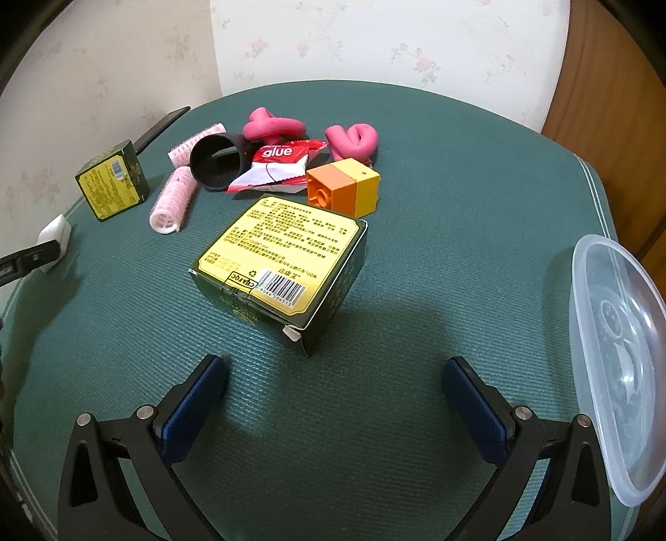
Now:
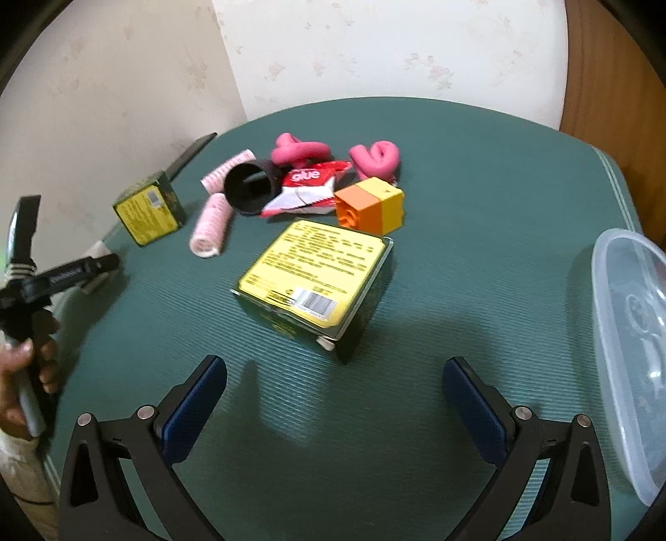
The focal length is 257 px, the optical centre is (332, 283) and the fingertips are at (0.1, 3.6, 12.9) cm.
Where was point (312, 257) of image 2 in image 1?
[280, 236]
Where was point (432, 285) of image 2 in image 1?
[406, 274]
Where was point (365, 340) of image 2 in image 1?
[332, 330]
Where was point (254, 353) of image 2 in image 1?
[212, 341]
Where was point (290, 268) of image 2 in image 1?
[254, 247]
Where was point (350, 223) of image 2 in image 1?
[321, 204]
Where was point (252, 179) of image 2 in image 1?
[222, 154]
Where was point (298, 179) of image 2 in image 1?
[269, 155]
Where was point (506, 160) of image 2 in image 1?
[487, 156]
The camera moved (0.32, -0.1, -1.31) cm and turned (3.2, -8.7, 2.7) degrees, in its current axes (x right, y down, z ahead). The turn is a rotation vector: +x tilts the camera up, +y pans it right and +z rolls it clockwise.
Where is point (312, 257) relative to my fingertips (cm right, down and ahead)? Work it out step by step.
Match in image 1: (280, 236)
Lens distortion: small
With the camera's turn undone = (280, 236) rotated by (-3.2, 8.7, -2.7) degrees = (318, 253)
Shift in x = 318 - 312 = 6 px, too small to triangulate
Estimated depth ≈ 14.2 cm
Right of the camera = (x - centre x) × depth / focal length = (312 - 332) × 14.2 / 257 = -1.1 cm
Down from the camera = (y - centre y) × depth / focal length = (257 - 283) × 14.2 / 257 = -1.4 cm
From the fingertips = (right, down, depth) - fingertips = (-1.1, -1.4, 14.2) - (0.1, 3.6, 12.9) = (-1.2, -5.0, 1.3) cm
Is that point where the fingertips would close? no
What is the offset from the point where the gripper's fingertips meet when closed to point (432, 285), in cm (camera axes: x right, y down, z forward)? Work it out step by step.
Match in image 1: (406, 274)
Lens distortion: too large to triangulate
Estimated depth ≈ 15.8 cm
Right of the camera ≈ 6.5 cm
Down from the camera ≈ 0.1 cm
From the fingertips = (right, down, depth) - fingertips = (6.5, 0.1, 15.8) - (0.1, 3.6, 12.9) = (6.4, -3.5, 2.9) cm
Is that point where the fingertips would close? no
